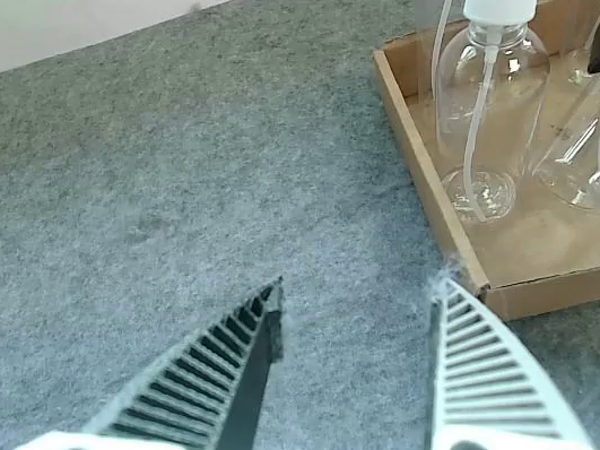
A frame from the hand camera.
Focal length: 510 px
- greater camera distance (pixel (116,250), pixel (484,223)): pixel (116,250)
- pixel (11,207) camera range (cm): 32.7
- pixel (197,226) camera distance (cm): 28.8
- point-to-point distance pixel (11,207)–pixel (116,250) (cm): 9.2
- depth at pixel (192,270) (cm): 27.3
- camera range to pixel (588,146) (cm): 26.3
